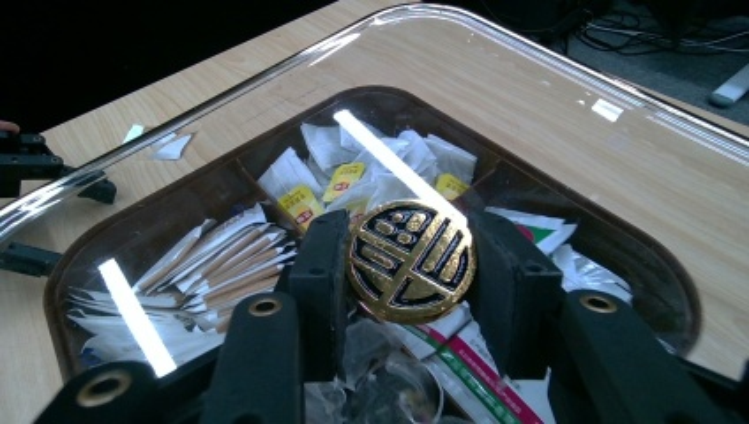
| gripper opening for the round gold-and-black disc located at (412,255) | 2.7 centimeters |
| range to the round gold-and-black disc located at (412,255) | 8.3 centimeters |
